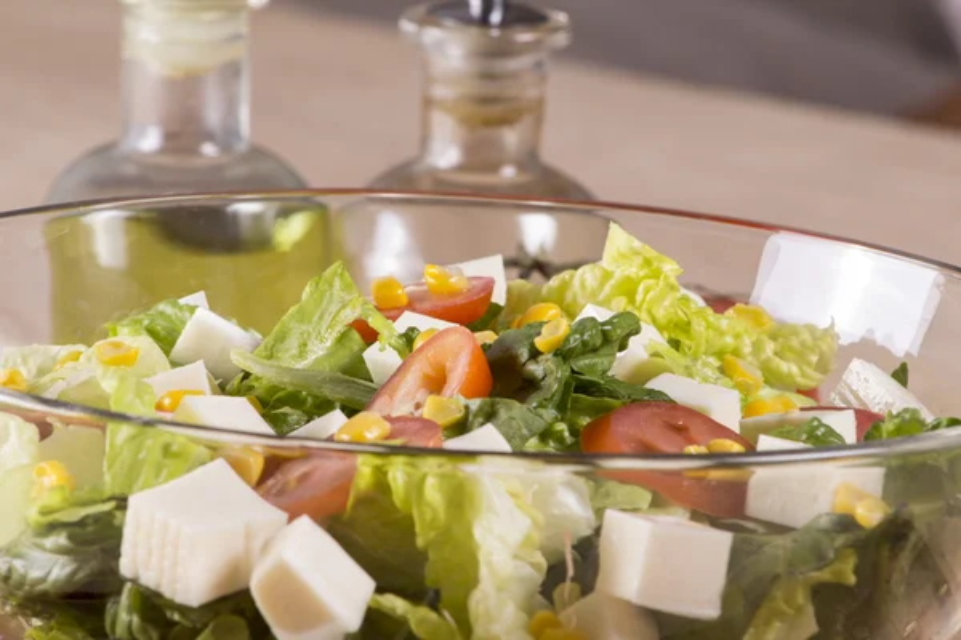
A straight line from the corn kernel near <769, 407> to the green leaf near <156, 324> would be 0.14 m long.
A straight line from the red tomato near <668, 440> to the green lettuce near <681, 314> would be 0.10 m long.
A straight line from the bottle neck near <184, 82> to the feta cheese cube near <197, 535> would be 0.34 m long.
